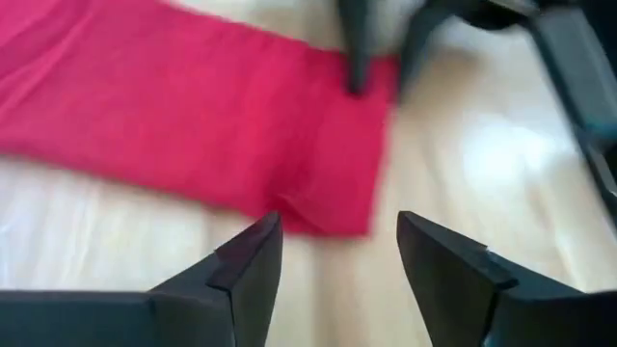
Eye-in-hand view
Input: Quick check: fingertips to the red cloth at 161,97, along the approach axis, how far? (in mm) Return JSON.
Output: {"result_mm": 75}
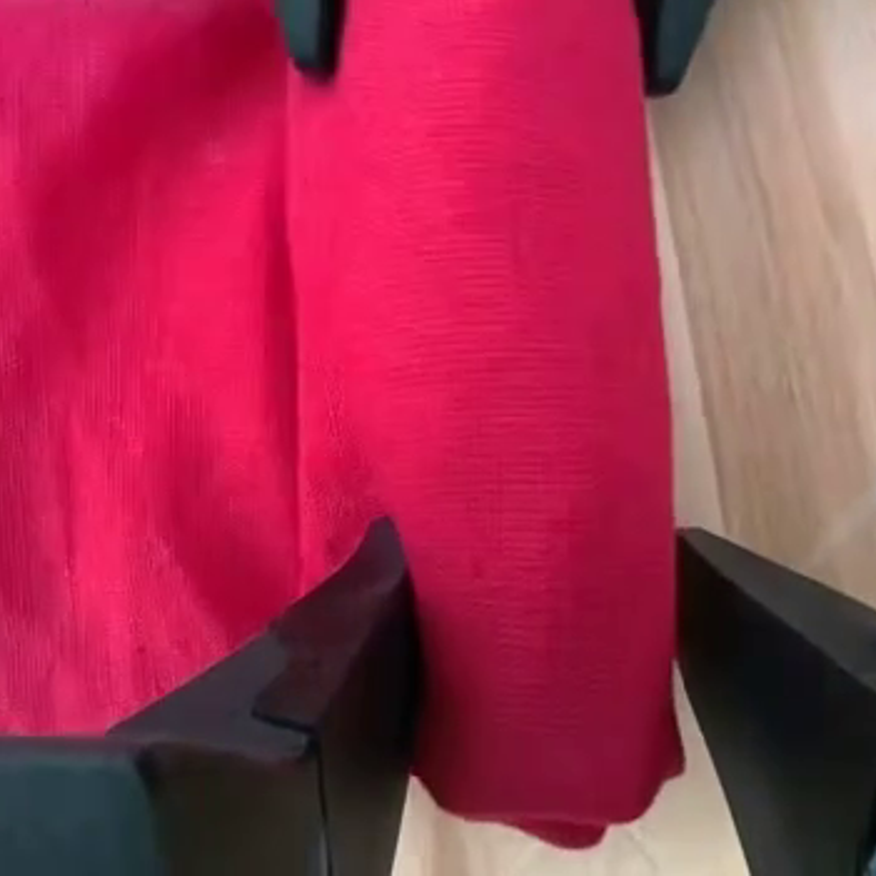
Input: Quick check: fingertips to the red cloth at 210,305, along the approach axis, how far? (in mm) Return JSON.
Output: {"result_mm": 17}
